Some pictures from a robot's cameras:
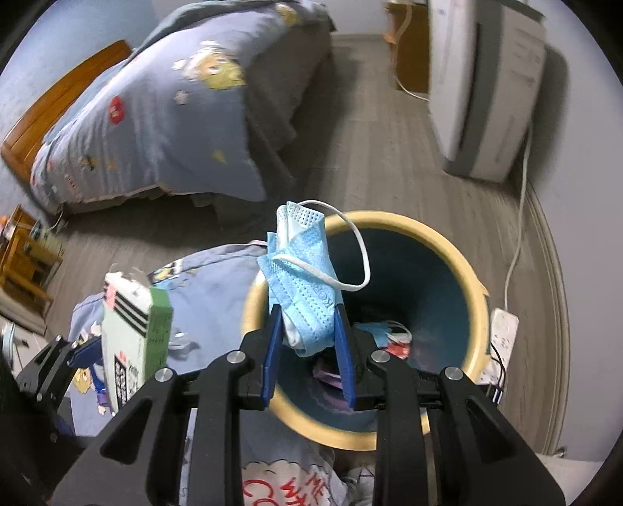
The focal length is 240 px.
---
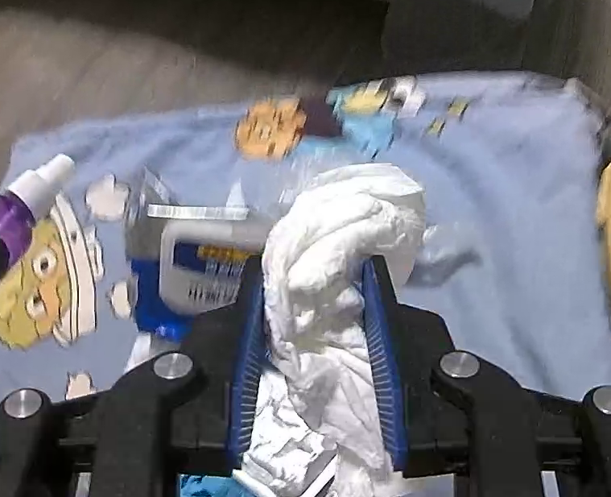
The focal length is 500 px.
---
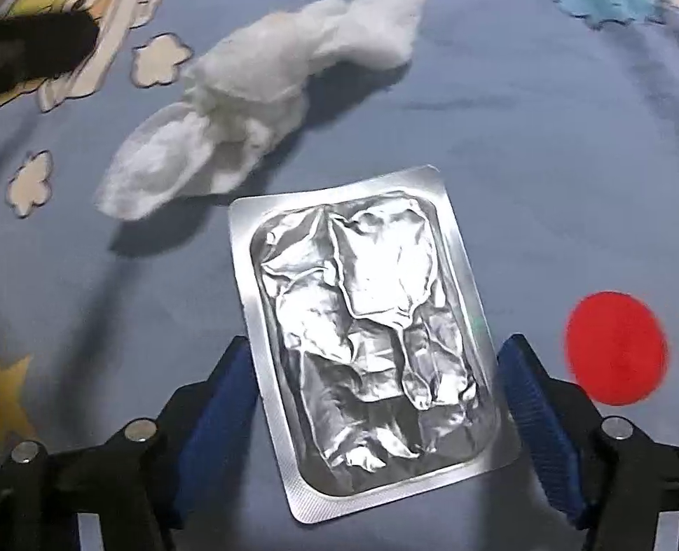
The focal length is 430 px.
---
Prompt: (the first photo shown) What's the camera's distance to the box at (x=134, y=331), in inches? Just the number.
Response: 4.3

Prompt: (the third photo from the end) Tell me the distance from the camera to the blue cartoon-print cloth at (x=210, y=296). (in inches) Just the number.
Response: 11.6

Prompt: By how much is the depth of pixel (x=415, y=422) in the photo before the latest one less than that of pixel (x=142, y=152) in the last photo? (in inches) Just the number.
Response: 2.2

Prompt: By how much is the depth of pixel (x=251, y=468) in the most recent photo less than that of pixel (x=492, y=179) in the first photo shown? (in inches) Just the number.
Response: 17.8

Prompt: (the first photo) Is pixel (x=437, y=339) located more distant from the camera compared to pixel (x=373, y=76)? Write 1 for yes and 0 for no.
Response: 0

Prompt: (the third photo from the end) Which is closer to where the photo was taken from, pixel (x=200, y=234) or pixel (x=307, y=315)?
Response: pixel (x=307, y=315)

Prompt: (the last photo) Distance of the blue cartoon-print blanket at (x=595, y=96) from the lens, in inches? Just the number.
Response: 5.2

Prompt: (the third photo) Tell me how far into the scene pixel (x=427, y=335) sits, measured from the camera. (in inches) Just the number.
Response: 4.8

